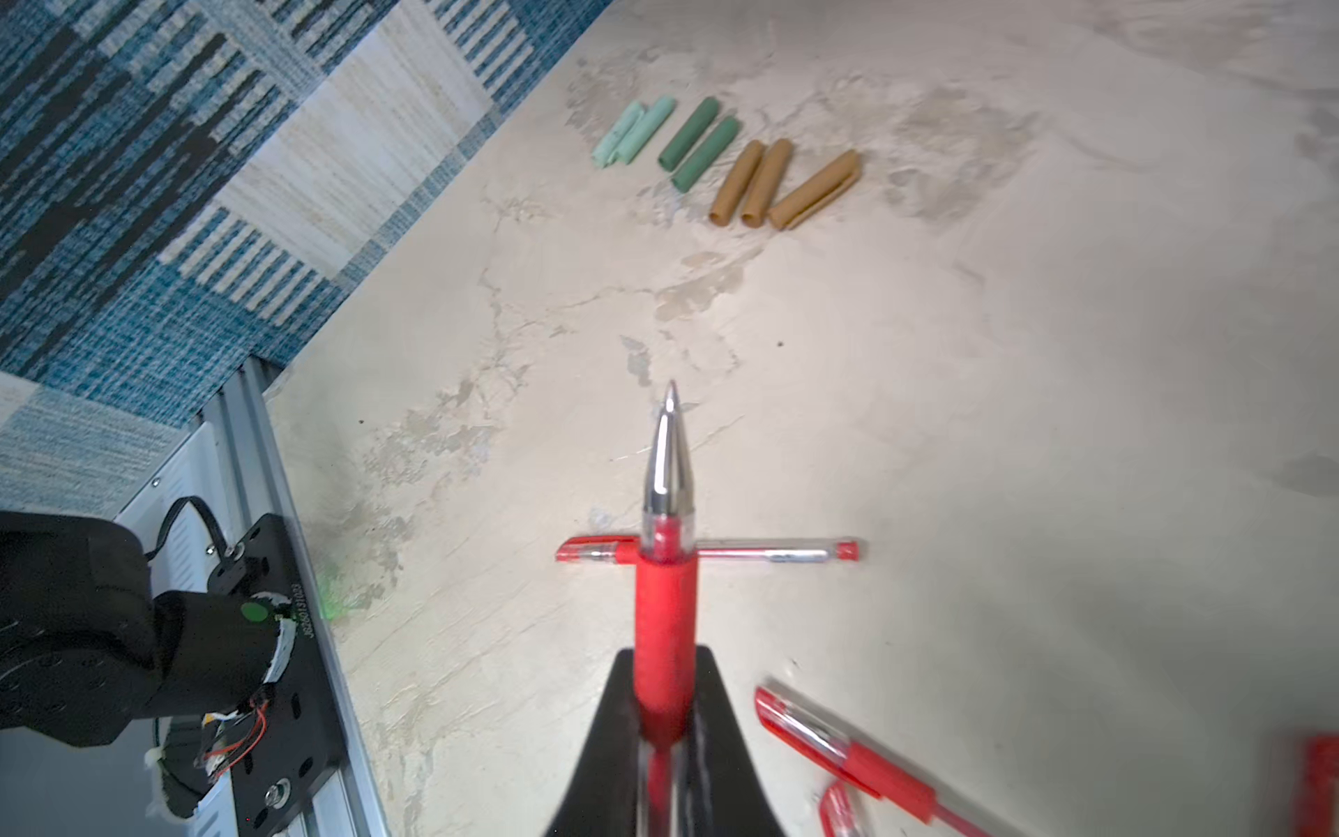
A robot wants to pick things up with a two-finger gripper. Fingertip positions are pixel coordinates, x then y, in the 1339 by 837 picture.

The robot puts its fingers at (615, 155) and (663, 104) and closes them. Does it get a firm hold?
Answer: No

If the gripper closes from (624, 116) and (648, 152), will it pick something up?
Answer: Yes

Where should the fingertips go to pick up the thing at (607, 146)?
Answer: [[617, 114], [674, 133]]

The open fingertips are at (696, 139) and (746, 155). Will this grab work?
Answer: No

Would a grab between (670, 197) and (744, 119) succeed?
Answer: Yes

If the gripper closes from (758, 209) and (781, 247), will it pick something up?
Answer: No

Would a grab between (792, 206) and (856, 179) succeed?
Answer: No

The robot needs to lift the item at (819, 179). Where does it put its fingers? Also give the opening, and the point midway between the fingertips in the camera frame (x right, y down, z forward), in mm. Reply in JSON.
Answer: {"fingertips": [[815, 155], [858, 216]], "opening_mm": 57, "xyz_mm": [102, -125, 276]}

